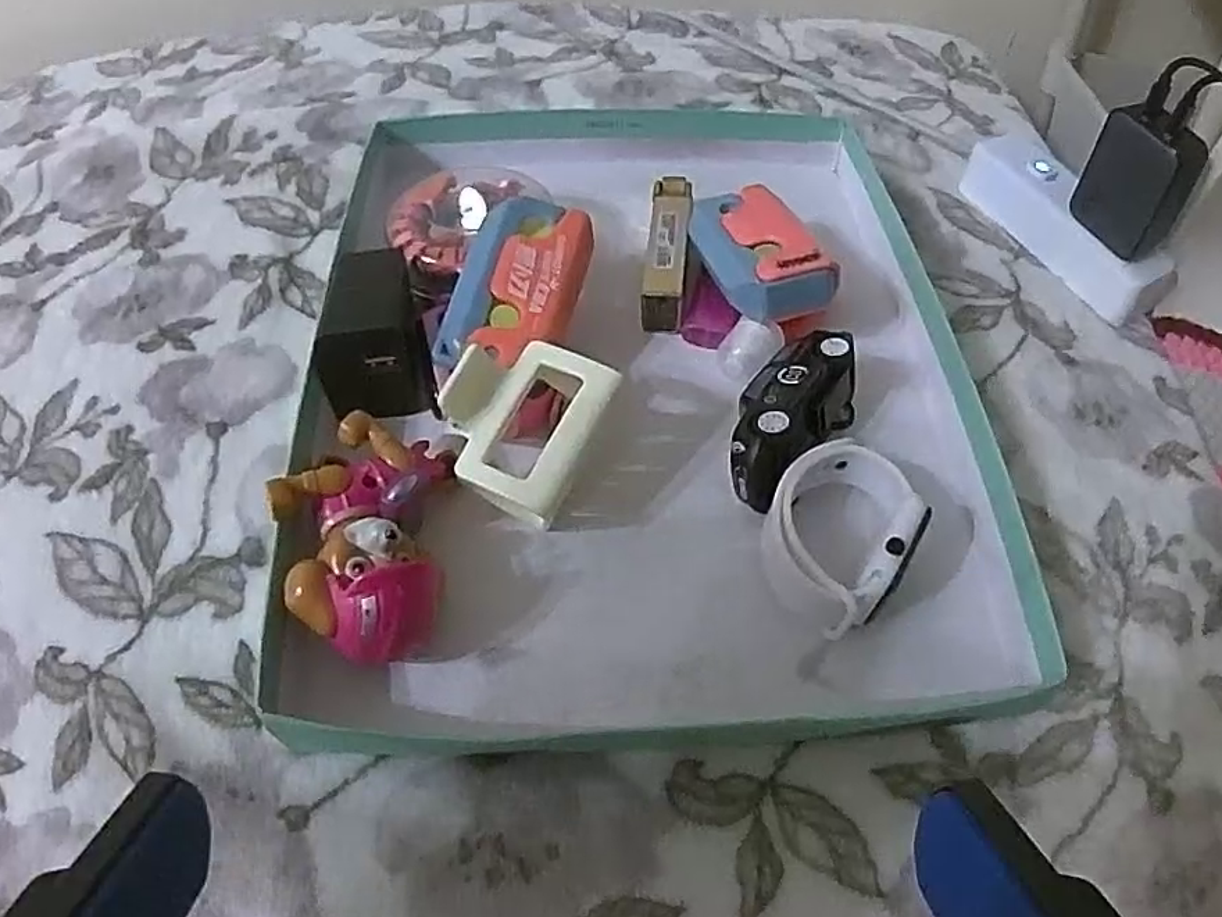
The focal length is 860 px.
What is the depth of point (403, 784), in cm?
23.3
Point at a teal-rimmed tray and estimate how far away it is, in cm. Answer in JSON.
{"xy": [958, 393], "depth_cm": 27.8}
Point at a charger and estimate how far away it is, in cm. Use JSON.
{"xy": [1135, 185], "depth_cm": 28.8}
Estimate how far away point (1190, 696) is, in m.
0.235
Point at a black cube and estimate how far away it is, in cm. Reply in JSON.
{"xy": [375, 354], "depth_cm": 27.8}
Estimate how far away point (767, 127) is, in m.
0.369
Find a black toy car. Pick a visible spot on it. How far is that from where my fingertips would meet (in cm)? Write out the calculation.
Where the fingertips would meet: at (562, 765), depth ≈ 12.9 cm
Black toy car: at (794, 414), depth ≈ 26.0 cm
Ahead = object depth − fingertip depth = 26.0 − 12.9 = 13.1 cm
Right of the fingertips ≈ 7.4 cm
Down from the fingertips ≈ -7.3 cm
Straight-line distance = √(ahead² + right² + down²) = √(13.1² + 7.4² + (-7.3)²) = 16.7 cm
